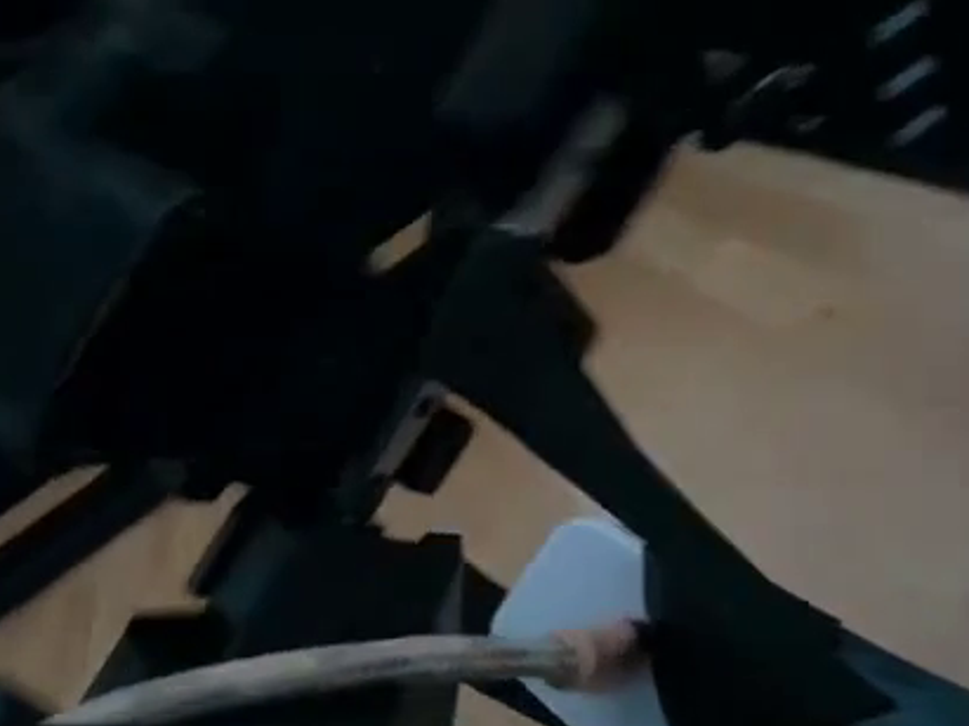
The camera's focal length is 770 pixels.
For the fingers to point right at the white charger block at pixel <576, 590>, the wrist-cam view says move down.
Ignoring sideways offset, the white charger block at pixel <576, 590> is ahead of the fingertips along the approach axis by 9 mm.
Measured left/right from the fingertips, the white charger block at pixel <576, 590> sits 6 mm to the right.
